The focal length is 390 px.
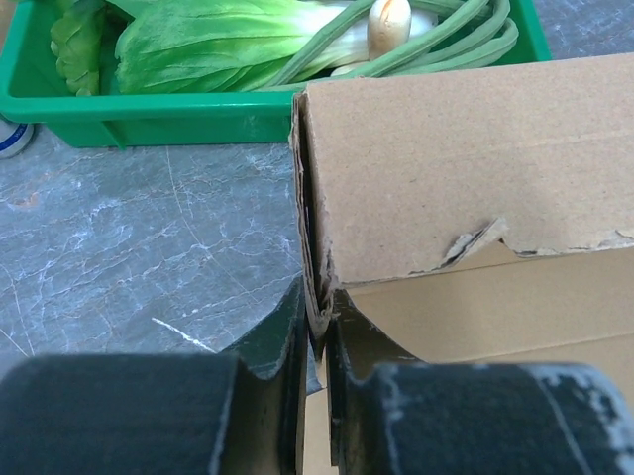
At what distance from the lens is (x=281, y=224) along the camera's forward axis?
28.4cm

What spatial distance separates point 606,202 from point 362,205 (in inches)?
2.18

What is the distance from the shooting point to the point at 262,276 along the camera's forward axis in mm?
269

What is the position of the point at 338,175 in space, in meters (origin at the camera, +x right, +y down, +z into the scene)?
(0.003, -0.014, 0.090)

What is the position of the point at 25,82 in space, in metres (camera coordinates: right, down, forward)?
(-0.198, -0.104, 0.256)

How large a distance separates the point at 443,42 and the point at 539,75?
0.575 feet

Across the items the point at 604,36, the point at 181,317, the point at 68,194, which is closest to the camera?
the point at 181,317

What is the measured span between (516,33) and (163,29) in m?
0.24

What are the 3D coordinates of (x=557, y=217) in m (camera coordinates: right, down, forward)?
(0.051, -0.005, 0.085)

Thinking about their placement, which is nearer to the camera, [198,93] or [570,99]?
[570,99]

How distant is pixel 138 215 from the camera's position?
28.2 cm

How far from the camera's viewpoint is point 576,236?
8.3 cm

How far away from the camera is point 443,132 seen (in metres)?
0.10

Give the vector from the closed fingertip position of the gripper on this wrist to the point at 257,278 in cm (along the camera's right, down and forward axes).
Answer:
(-4.3, 0.8, 11.9)

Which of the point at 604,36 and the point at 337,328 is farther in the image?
the point at 604,36

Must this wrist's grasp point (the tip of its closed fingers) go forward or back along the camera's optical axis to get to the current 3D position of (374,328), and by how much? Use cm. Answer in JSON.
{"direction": "back", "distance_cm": 5.3}

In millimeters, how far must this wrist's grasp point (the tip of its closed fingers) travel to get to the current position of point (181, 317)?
146

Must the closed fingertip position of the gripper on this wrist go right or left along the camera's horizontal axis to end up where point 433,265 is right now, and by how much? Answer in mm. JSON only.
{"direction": "right", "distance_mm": 25}

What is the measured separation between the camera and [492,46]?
9.95 inches

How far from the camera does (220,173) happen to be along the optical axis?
0.973 feet

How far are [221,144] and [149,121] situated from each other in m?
0.06

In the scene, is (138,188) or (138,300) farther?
(138,188)

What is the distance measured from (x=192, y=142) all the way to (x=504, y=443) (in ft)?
1.00

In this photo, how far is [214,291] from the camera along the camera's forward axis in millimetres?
264

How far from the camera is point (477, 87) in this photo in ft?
0.34

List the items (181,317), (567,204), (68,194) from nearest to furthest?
1. (567,204)
2. (181,317)
3. (68,194)
